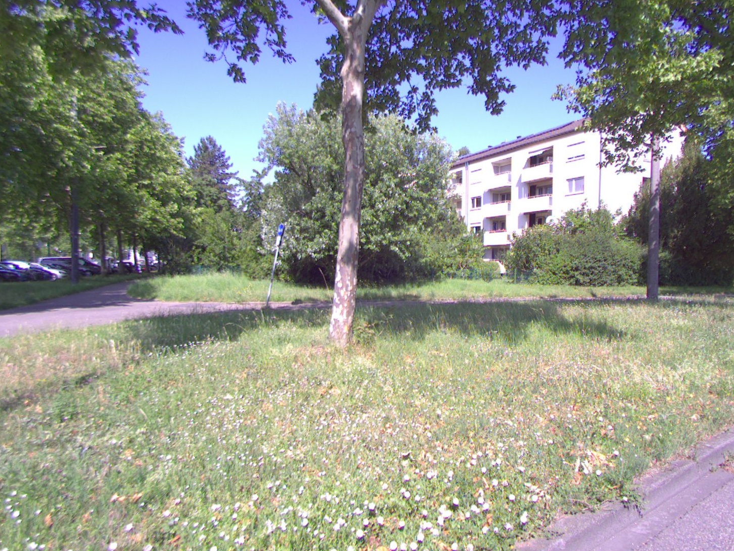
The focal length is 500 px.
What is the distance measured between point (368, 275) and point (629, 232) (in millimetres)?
21481

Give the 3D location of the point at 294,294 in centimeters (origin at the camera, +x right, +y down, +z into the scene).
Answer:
(-298, 76, 2102)

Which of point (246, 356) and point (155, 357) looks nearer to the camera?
point (155, 357)

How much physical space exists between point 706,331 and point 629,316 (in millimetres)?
3464

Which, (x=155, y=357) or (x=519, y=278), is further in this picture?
(x=519, y=278)

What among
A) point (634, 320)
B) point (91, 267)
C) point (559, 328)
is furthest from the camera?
point (91, 267)

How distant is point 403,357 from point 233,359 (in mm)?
2400

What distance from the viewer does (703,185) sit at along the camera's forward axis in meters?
35.3

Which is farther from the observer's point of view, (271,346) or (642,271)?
(642,271)

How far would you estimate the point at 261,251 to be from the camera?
26.4 metres

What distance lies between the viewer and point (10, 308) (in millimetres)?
17120

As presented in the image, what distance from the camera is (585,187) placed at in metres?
40.1

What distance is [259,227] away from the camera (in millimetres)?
30492

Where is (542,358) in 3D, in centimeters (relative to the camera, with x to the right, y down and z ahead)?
(256, 117, 717)

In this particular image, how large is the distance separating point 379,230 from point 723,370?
1777 centimetres

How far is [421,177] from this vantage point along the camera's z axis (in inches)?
978

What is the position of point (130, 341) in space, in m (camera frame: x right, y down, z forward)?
(-3.63, 0.98, 7.99)

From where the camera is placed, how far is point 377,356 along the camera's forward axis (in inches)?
275

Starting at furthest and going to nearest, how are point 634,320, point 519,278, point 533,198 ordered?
point 533,198 → point 519,278 → point 634,320

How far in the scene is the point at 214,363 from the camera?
274 inches

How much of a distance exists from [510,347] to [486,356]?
3.19 feet

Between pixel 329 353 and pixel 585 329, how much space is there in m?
5.82

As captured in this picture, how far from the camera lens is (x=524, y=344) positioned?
8.21 metres
